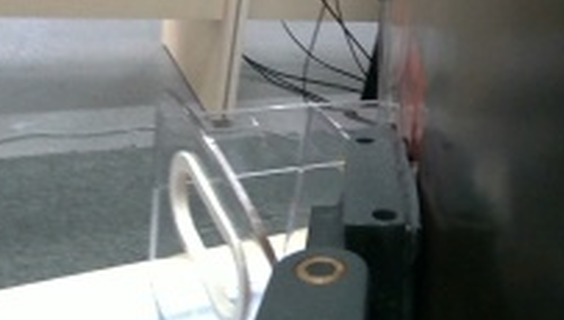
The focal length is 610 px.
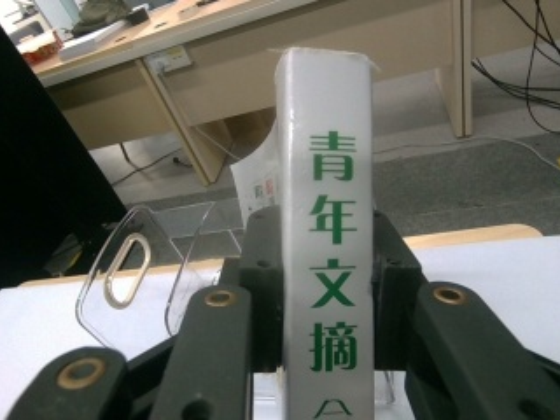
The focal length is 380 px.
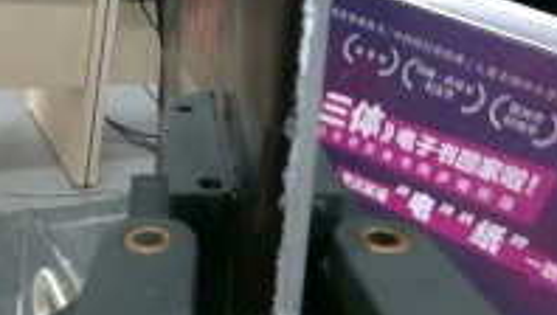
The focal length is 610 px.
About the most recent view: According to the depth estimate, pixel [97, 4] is 1.50 m from the camera.
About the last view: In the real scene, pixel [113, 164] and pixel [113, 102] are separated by 0.39 m, point to point.
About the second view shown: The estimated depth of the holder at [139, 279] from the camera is 0.38 m.
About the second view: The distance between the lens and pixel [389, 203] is 1.44 m.
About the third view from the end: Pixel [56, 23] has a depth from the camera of 2.21 m.
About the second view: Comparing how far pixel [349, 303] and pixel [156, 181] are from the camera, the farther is pixel [156, 181].
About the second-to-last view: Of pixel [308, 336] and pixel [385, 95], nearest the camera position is pixel [308, 336].
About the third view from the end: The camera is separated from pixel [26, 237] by 1.35 m.
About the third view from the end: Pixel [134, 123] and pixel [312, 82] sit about 0.63 m from each other.
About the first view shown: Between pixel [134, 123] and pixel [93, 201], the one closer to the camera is pixel [93, 201].
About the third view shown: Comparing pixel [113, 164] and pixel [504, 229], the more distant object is pixel [113, 164].
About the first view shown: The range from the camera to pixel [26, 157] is 1.57 m.
